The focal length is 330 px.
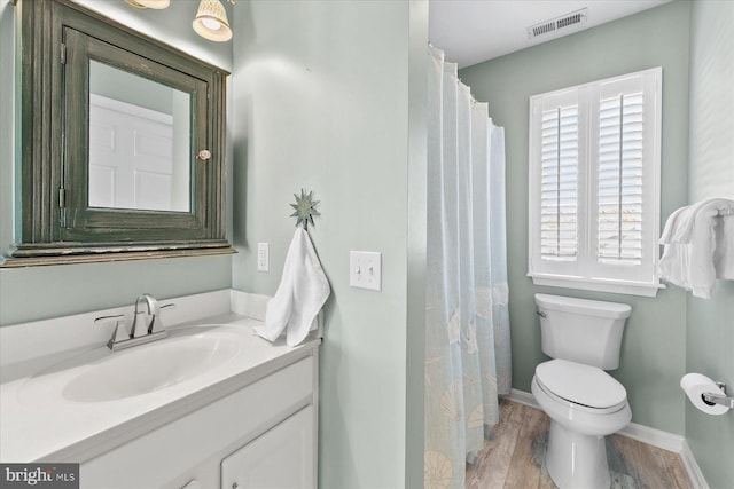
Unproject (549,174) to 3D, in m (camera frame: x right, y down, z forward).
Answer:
(1.24, -0.48, 2.23)

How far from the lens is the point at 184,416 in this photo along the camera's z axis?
0.77 metres

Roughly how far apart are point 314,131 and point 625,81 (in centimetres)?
202

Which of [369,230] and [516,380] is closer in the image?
[369,230]

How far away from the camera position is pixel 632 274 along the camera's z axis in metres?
1.98

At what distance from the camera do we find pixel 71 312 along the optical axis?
1.03 meters

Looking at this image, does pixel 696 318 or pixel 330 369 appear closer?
pixel 330 369

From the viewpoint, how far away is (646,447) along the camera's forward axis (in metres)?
1.91

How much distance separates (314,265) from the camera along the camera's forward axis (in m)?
1.13

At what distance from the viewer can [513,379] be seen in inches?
94.7

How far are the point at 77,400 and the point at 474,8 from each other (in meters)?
2.47

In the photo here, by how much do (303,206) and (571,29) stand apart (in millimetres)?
2172

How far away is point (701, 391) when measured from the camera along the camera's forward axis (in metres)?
1.22

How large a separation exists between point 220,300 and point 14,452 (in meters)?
0.87

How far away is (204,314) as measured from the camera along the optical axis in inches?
53.9

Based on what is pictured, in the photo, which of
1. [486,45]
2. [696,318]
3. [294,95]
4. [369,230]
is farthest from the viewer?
[486,45]

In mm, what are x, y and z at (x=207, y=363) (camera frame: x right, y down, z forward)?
(-547, 408, 1121)

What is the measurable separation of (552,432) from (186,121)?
2.28 metres

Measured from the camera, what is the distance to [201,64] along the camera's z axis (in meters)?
1.27

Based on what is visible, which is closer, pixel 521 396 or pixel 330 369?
pixel 330 369

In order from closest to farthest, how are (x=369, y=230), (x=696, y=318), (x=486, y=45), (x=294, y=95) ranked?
(x=369, y=230), (x=294, y=95), (x=696, y=318), (x=486, y=45)

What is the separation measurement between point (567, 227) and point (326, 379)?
6.21ft

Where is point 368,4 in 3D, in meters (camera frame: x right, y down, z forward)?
(0.01, -0.74, 1.01)
